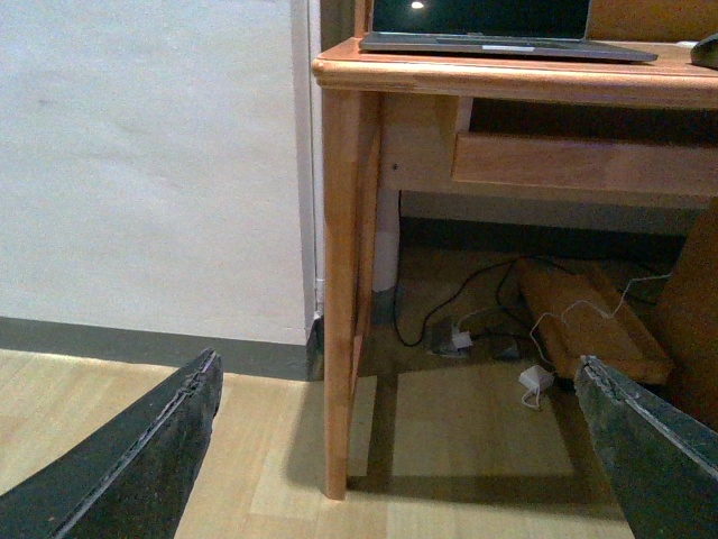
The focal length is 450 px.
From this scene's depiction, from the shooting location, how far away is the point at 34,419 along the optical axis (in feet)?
3.065

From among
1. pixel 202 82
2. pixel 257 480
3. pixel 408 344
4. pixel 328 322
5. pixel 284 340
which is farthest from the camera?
pixel 408 344

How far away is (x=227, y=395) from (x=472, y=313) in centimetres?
71.5

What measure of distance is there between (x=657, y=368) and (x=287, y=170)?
93.0 centimetres

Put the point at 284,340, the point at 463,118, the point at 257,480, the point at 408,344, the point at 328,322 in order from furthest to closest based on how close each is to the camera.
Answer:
the point at 408,344 → the point at 284,340 → the point at 257,480 → the point at 328,322 → the point at 463,118

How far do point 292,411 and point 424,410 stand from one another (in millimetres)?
292

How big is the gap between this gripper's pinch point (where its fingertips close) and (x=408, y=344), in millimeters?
1104

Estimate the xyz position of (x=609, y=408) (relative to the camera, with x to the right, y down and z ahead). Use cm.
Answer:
(5.0, 2.7, 8.9)

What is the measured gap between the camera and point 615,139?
1.386 ft

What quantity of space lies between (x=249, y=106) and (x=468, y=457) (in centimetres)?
77.3

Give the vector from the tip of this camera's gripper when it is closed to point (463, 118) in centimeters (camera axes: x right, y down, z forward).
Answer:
(9.4, -17.4, 33.2)

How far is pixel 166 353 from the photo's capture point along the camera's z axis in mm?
1048

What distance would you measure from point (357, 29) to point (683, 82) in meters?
0.427

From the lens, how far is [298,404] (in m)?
0.997

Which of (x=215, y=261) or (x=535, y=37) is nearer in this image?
(x=535, y=37)

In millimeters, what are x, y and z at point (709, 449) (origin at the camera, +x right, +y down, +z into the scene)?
(56, 28, 71)

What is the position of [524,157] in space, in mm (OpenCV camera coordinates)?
(161, -114, 432)

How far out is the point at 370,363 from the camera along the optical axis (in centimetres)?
111.8

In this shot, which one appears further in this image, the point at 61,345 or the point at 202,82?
the point at 61,345

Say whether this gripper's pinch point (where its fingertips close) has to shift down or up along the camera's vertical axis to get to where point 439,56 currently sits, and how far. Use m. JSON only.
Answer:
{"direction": "up", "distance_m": 0.235}

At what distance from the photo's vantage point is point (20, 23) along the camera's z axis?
697 millimetres

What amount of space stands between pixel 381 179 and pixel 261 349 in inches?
18.38

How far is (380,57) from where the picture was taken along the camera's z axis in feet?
1.392

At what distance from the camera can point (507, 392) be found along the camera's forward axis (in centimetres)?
104.8

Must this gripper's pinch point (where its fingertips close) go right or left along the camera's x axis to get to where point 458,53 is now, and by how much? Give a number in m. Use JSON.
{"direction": "right", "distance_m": 0.092}

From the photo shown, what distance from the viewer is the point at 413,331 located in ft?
4.032

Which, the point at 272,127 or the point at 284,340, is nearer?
the point at 272,127
